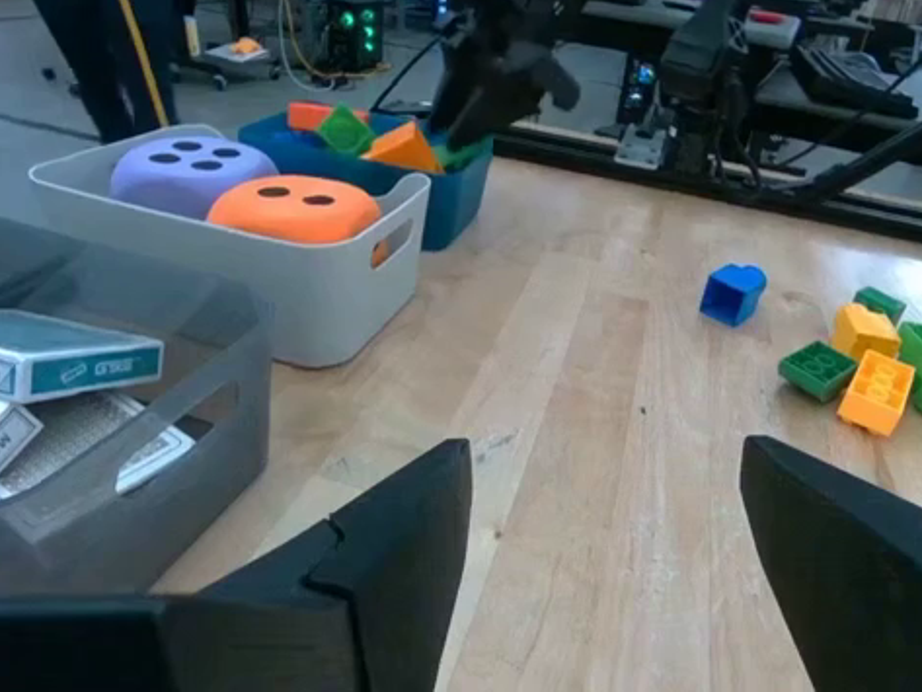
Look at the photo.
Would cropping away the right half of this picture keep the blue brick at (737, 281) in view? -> no
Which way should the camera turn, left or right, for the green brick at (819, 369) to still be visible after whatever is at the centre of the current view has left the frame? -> right
